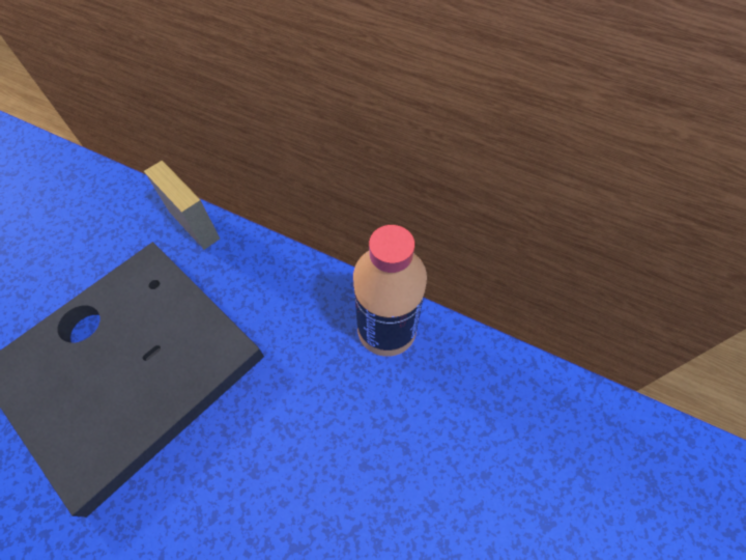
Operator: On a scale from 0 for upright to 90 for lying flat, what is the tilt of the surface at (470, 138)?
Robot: 0 degrees.
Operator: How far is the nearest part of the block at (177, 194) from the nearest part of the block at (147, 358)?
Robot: 1.2 in.
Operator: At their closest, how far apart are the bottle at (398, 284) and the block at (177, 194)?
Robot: 6.7 in.
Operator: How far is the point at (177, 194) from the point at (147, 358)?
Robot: 5.9 in.
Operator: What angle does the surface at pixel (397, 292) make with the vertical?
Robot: 27 degrees.
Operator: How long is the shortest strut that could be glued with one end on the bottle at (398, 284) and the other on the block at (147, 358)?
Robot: 3.4 in.
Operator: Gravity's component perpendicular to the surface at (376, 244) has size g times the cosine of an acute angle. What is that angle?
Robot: 0 degrees.
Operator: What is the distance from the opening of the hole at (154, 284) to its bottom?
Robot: 0.5 in.
